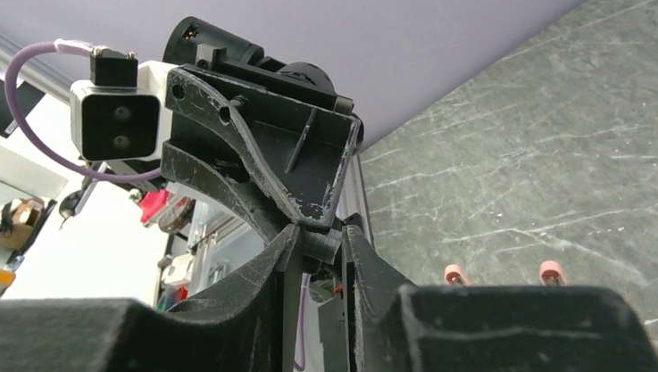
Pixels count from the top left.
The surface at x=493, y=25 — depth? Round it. 69 centimetres
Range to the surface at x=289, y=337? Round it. 11 centimetres
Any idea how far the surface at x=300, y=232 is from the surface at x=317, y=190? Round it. 3 centimetres
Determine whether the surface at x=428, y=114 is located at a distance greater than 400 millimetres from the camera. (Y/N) Y
